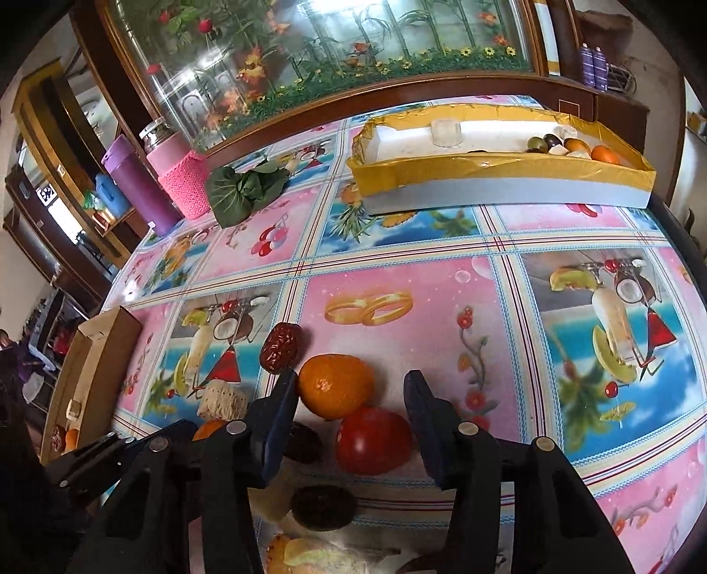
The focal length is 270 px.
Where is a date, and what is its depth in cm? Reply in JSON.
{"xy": [279, 346], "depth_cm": 14.5}
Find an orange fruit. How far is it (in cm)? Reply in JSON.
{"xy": [334, 384], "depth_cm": 10.9}
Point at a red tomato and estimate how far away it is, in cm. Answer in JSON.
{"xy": [374, 439], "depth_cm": 9.6}
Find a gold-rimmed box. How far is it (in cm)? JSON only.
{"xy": [500, 183], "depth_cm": 16.2}
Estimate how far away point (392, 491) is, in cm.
9.8
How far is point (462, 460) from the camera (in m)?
0.064
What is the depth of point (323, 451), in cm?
11.9
